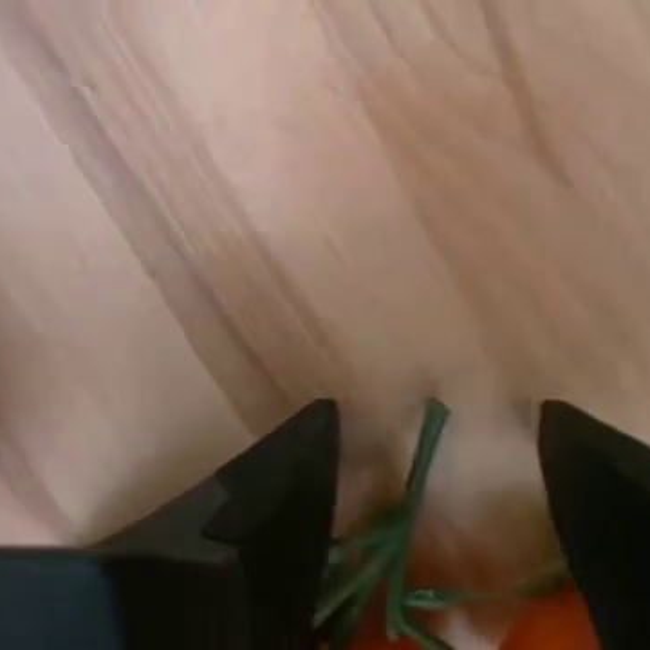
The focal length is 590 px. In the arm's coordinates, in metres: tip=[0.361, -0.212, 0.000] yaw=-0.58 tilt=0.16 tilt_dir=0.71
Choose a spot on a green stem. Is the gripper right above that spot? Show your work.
Green stem: pixel (412, 488)
Spot straight below the gripper: (445, 432)
Gap right in the image ≈ -0.006 m
Gap up in the image ≈ -0.012 m
Image right, in the arm's axes = (cos(yaw), sin(yaw)) = (cos(-0.58), sin(-0.58)) = (0.836, -0.548)
Image up, in the arm's axes = (-sin(yaw), cos(yaw)) = (0.548, 0.836)
Move = gap right × image right + gap up × image up = -0.006 × (0.836, -0.548) + (-0.012) × (0.548, 0.836) = (-0.012, -0.007) m
Target = tip + move = (0.361, -0.212) + (-0.012, -0.007) = (0.349, -0.219) m
Distance to move = √((-0.012)² + (-0.007)²) = 0.014 m
Lined up (within 0.02 m)? 0.014 < 0.02, so yes
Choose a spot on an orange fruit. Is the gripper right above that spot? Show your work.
Orange fruit: pixel (529, 623)
Spot straight below the gripper: (445, 432)
Gap right in the image ≈ 0.018 m
Gap up in the image ≈ -0.042 m
Image right, in the arm's axes = (cos(yaw), sin(yaw)) = (cos(-0.58), sin(-0.58)) = (0.836, -0.548)
Image up, in the arm's axes = (-sin(yaw), cos(yaw)) = (0.548, 0.836)
Move = gap right × image right + gap up × image up = 0.018 × (0.836, -0.548) + (-0.042) × (0.548, 0.836) = (-0.008, -0.045) m
Target = tip + move = (0.361, -0.212) + (-0.008, -0.045) = (0.353, -0.257) m
Distance to move = √((-0.008)² + (-0.045)²) = 0.046 m
Lined up (within 0.02 m)? 0.046 ≥ 0.02, so no
